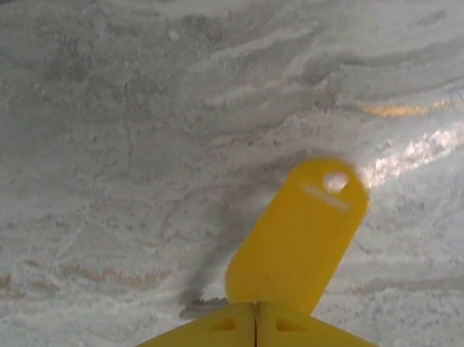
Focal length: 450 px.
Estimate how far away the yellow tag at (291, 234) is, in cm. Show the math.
Physical size ≈ 2.4 cm
Opposite edges: (260, 218), (339, 260)
Apparent size = √((339 - 260)² + (260 - 218)²) = 89 px
Depth = focal length × physical size / apparent size = 450 × 2.4 / 89 = 12.1 cm
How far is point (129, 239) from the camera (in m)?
0.137
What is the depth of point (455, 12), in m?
0.105
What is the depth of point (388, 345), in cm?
14.5
